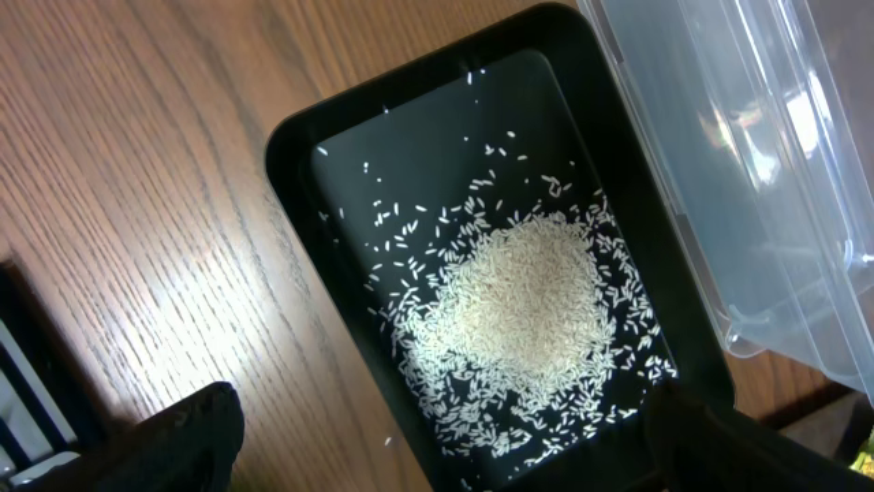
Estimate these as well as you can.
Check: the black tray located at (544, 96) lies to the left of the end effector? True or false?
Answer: False.
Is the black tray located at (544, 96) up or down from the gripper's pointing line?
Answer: Up.
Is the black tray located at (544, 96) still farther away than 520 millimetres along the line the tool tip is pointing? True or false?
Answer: False.
